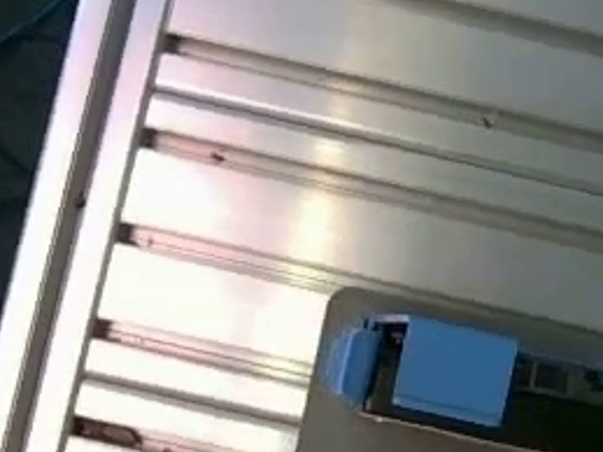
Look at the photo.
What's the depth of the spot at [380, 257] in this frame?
Approximately 37.6 centimeters.

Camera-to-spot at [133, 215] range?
Approximately 38.9 centimeters.

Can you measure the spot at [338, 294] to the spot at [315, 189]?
Approximately 4.5 centimeters.

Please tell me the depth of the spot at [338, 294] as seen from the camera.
Approximately 36.9 centimeters.

